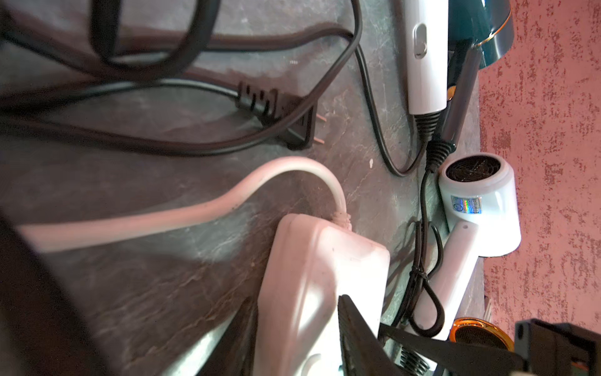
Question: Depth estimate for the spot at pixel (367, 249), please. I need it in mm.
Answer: It's roughly 113 mm from the lens.

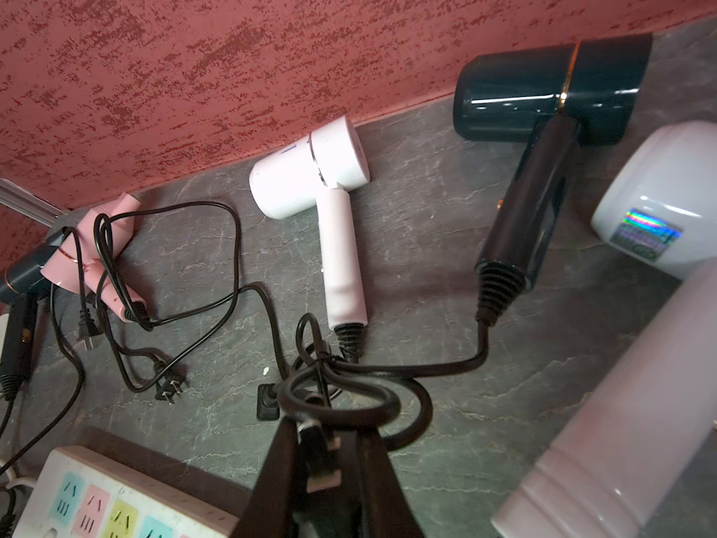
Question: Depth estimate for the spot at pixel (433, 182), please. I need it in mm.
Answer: It's roughly 304 mm from the lens.

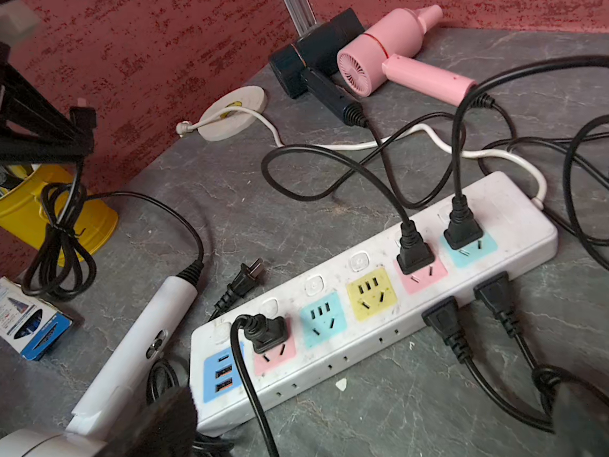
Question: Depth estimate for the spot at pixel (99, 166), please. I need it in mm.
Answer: It's roughly 673 mm from the lens.

